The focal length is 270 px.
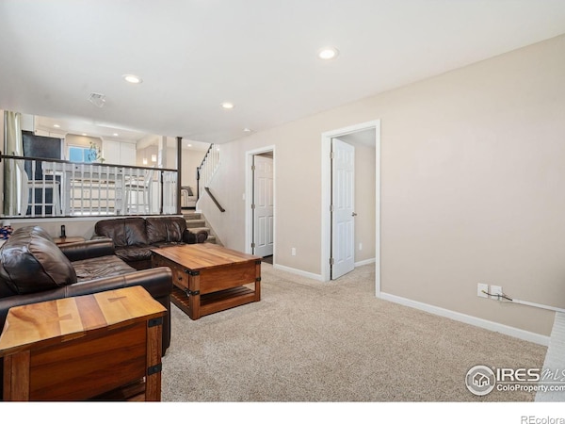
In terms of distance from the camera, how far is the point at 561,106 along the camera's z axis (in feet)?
6.79

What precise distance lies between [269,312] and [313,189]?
74.1 inches

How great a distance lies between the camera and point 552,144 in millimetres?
2103

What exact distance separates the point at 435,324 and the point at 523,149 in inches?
64.3

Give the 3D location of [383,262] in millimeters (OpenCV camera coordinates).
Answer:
(1153, 576, 3146)

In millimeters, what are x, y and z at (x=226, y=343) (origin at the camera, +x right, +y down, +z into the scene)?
(-433, 1012, 2108)

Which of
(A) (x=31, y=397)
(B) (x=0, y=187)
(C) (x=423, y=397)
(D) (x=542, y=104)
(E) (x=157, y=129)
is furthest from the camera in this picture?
(E) (x=157, y=129)

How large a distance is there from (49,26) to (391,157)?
3195mm

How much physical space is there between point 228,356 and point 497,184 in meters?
2.58

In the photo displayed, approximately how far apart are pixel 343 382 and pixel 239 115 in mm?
3492

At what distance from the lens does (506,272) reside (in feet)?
7.62

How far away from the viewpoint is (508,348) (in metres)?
2.09

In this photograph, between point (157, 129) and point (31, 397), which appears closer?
point (31, 397)

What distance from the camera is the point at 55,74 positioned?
2.71m

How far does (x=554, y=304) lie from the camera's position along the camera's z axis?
2103 millimetres

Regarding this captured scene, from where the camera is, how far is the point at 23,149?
4.55 meters

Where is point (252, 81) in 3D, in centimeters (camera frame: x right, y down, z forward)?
(-31, -137, 287)

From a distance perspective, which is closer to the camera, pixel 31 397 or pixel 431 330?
pixel 31 397

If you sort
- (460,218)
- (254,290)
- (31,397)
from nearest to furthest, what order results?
(31,397)
(460,218)
(254,290)

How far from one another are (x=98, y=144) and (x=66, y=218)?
5.68 meters

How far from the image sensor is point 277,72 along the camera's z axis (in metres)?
2.65

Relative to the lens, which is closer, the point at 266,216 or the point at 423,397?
the point at 423,397

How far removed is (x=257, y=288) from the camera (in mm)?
2985
